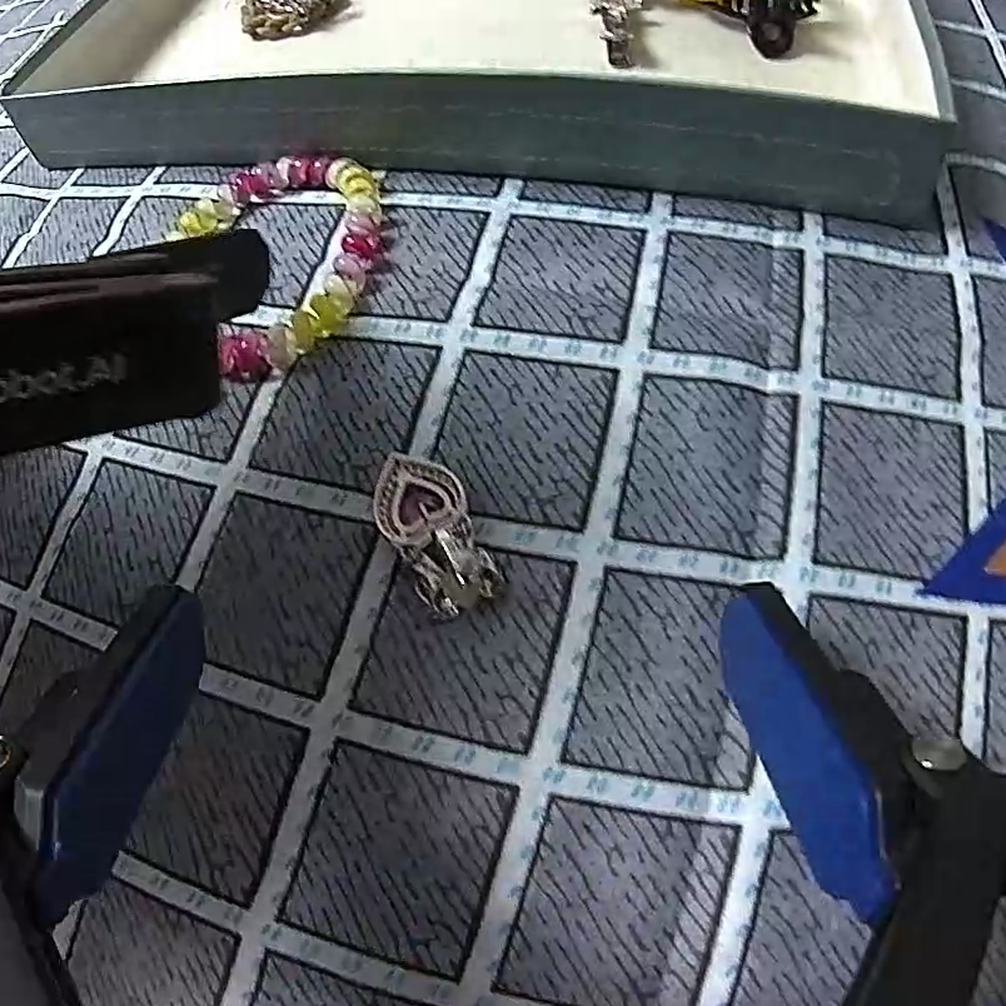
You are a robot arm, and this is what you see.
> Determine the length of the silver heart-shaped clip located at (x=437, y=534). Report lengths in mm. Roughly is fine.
34 mm
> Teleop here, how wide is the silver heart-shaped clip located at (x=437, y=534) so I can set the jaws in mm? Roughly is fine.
15 mm
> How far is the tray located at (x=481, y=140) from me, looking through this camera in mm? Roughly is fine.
189 mm
